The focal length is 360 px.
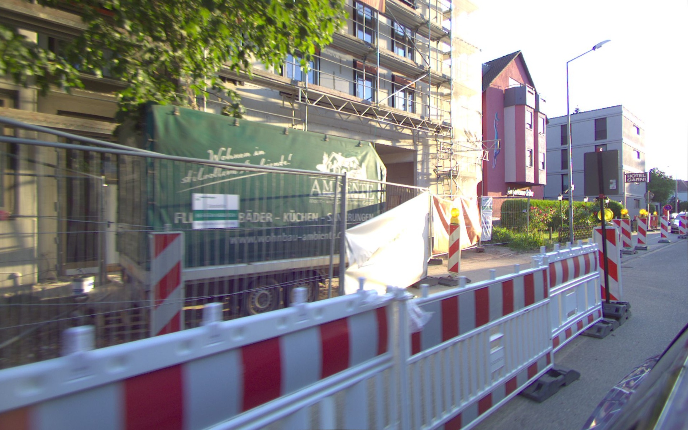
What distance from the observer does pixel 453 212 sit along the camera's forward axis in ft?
37.5

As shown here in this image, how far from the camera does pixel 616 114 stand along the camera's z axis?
3931cm

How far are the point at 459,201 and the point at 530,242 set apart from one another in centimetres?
442

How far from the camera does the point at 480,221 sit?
42.0ft

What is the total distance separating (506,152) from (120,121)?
90.5 ft

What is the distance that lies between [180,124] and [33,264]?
6.19 metres

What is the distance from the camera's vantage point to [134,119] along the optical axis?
13.1ft

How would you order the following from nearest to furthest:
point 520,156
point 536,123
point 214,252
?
point 214,252 → point 520,156 → point 536,123

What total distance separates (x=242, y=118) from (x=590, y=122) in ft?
158

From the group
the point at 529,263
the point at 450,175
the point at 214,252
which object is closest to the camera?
the point at 214,252

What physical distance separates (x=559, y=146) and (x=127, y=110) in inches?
1957

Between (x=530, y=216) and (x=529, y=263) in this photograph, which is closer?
(x=529, y=263)

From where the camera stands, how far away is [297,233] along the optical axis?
16.7 ft

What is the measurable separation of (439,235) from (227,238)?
7.74 metres

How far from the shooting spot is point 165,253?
3.53 metres

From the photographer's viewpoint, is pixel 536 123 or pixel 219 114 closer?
pixel 219 114

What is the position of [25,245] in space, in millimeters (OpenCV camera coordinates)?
(-6589, 702, 7464)

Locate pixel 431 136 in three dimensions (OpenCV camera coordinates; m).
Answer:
(4.33, -3.36, 16.66)

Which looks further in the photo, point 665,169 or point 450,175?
point 665,169

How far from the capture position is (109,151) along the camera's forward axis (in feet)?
8.75

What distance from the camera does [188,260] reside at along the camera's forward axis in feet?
13.2

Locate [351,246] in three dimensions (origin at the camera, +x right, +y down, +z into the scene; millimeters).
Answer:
(164, 452, 4692)

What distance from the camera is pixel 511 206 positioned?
843 inches
